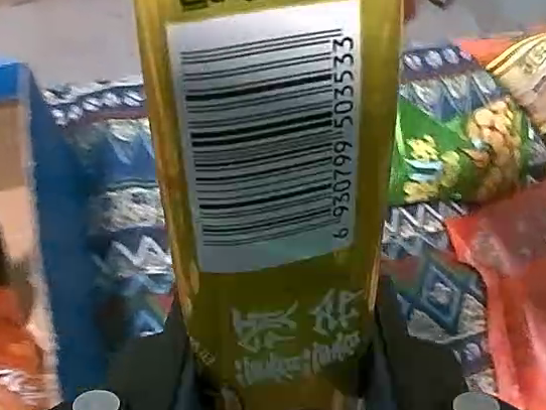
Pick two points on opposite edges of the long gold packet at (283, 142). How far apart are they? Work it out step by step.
Real size ≈ 3.1 cm
Endpoints: (156, 156), (395, 131)
Size in the image = √((395 − 156)² + (156 − 131)²) = 240 px
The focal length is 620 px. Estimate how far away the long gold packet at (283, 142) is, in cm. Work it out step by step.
Distance from the camera = focal length × real size ÷ size in the image = 620 × 3.1 ÷ 240 = 8.0 cm
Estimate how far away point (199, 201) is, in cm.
7.8
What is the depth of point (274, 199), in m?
0.079
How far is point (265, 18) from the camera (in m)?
0.069
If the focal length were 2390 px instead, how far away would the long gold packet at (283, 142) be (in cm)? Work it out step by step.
Distance from the camera = focal length × real size ÷ size in the image = 2390 × 3.1 ÷ 240 = 30.9 cm
